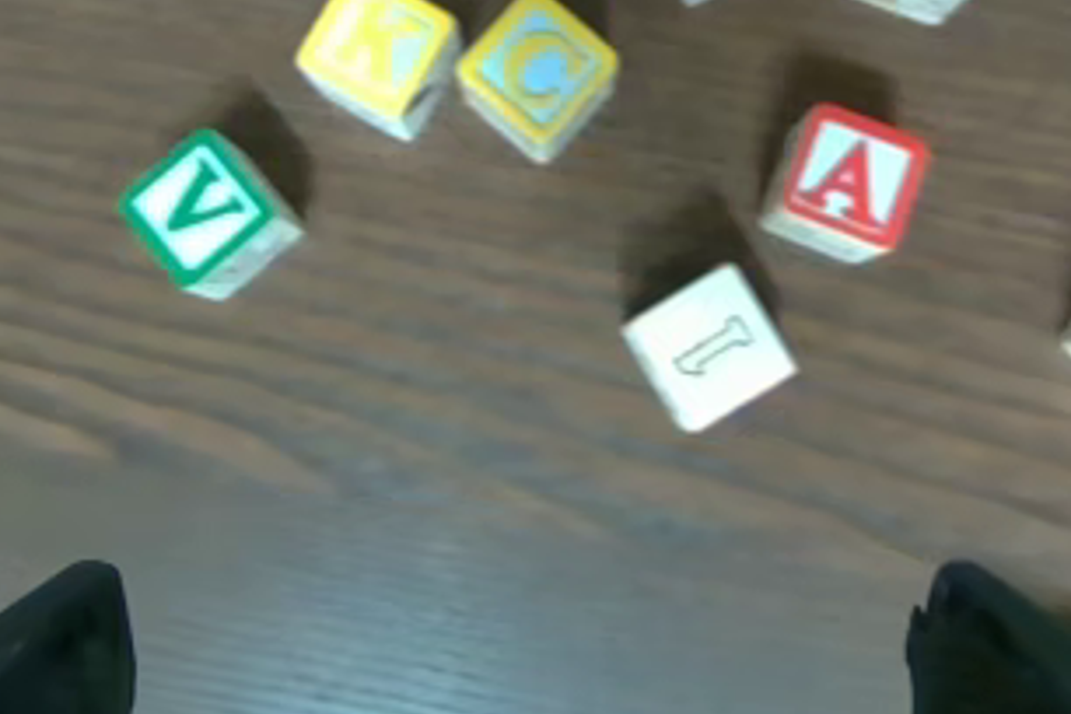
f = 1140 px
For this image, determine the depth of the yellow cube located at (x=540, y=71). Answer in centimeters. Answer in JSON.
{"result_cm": 27.9}
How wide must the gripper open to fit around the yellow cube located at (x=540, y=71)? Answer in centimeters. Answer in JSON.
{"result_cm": 3.3}
